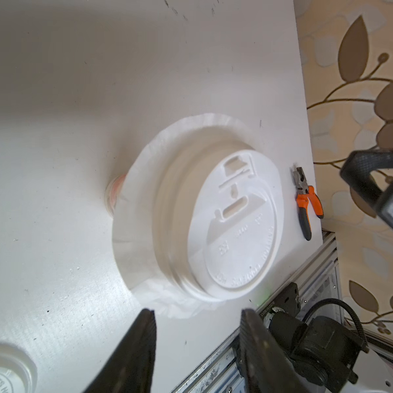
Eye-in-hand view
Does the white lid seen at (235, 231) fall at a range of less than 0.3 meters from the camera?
Yes.
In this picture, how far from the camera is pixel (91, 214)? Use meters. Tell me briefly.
Its depth is about 0.248 meters.
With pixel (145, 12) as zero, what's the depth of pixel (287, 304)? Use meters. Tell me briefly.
by 0.185 meters
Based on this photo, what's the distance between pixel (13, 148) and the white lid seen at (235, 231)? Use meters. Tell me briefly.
That's roughly 0.220 meters.
